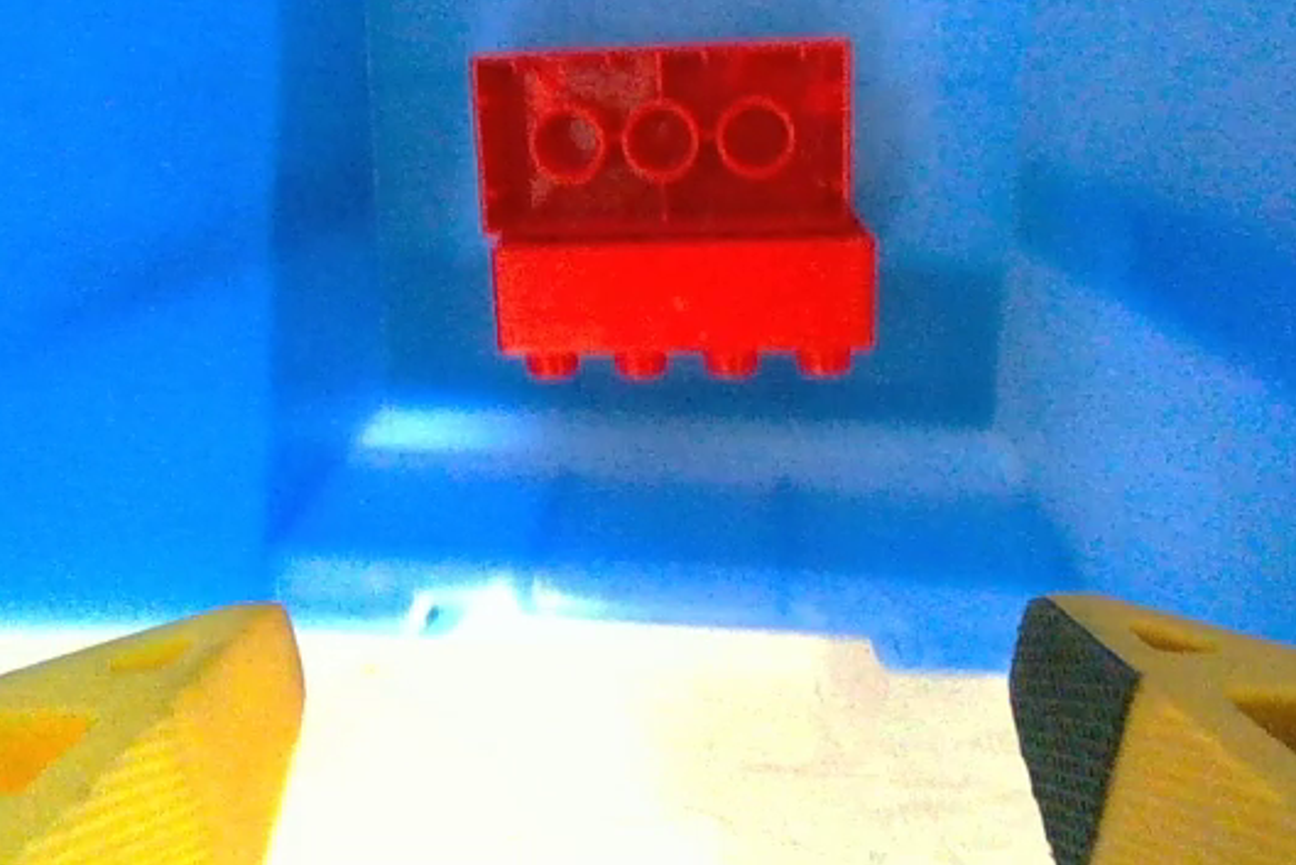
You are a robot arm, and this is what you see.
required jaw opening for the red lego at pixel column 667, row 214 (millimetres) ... 63
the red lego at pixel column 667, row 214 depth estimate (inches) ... 6.6
